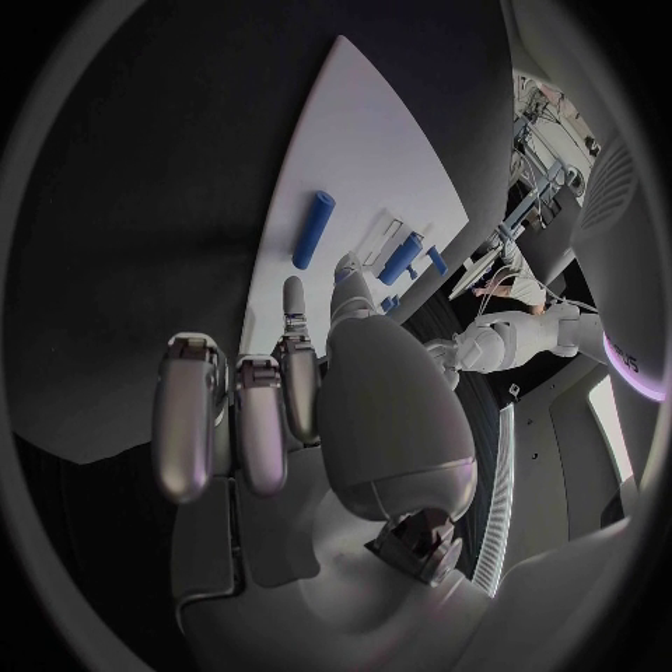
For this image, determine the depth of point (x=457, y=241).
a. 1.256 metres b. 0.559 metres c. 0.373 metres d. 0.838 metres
c. 0.373 metres
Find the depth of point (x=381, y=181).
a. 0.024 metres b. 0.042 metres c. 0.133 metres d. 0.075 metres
c. 0.133 metres
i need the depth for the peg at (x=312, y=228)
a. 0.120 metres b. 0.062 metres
a. 0.120 metres
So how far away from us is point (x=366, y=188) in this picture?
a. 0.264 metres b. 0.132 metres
b. 0.132 metres
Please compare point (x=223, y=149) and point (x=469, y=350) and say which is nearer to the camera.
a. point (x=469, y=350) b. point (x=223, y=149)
b. point (x=223, y=149)
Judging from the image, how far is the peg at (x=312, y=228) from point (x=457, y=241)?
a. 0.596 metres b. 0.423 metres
b. 0.423 metres
